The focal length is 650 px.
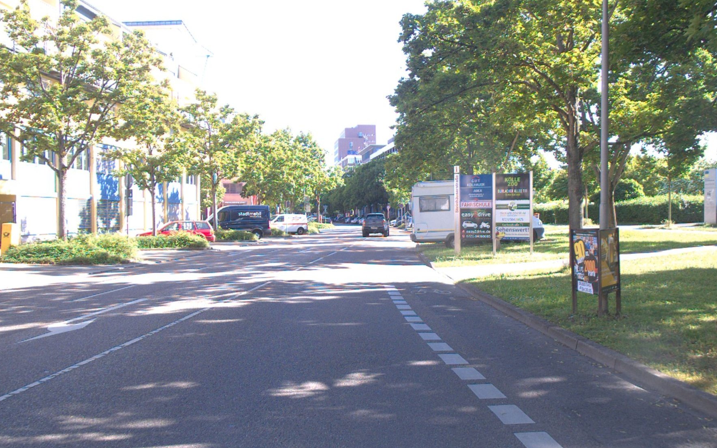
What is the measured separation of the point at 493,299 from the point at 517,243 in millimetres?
16573

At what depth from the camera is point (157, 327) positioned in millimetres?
9515

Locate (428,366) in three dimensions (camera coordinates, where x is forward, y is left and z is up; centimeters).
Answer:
(704, -75, -146)

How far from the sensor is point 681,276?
48.2 ft

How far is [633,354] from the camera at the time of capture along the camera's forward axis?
697 centimetres

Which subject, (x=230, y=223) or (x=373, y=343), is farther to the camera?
(x=230, y=223)

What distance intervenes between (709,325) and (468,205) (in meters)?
15.5

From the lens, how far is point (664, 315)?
9.41 metres

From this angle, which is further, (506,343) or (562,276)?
(562,276)

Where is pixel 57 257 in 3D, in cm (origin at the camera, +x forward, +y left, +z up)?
(2431, 1109, -116)

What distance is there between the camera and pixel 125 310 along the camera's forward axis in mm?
11557

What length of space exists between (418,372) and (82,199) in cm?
3784

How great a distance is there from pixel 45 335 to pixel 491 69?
10.8 m

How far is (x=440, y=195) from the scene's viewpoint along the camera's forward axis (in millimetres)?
28664

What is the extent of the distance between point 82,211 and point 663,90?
3494cm

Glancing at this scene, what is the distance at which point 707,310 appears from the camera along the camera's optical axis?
31.9ft

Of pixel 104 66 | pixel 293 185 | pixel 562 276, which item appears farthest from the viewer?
pixel 293 185

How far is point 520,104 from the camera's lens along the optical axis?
16114 mm

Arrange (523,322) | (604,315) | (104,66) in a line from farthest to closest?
(104,66) → (523,322) → (604,315)

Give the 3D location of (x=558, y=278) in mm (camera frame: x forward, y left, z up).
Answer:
(14754, -4520, -1174)

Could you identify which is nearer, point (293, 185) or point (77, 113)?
point (77, 113)

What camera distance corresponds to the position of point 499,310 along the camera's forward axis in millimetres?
11201

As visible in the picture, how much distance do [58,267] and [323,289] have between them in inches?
513
